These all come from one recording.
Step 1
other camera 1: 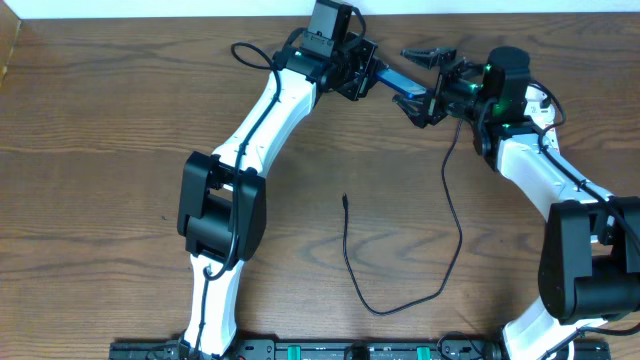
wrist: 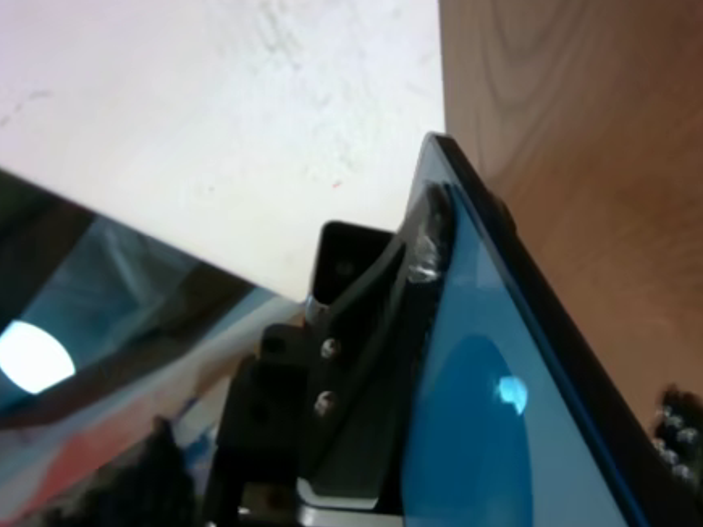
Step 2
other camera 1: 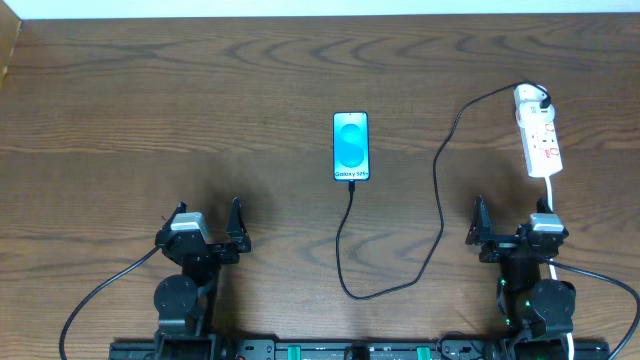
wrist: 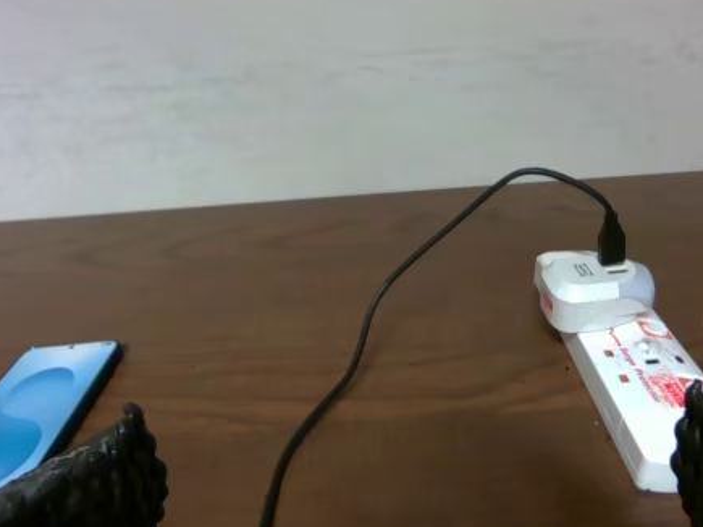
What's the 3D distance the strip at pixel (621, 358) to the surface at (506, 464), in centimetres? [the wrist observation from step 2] 9.9cm.
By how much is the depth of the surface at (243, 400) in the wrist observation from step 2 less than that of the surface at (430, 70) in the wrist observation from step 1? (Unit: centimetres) 20.5cm.
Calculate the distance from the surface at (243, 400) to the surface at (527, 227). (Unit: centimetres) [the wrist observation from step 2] 32.5cm.
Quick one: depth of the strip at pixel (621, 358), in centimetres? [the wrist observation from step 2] 30.7cm.
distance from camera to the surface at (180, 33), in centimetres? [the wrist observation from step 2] 55.4cm.
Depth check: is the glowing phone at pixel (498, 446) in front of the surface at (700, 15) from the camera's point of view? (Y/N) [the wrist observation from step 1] Y.
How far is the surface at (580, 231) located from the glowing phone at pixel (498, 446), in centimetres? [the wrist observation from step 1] 44.9cm.
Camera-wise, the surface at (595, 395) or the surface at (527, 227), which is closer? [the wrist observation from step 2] The surface at (595, 395).
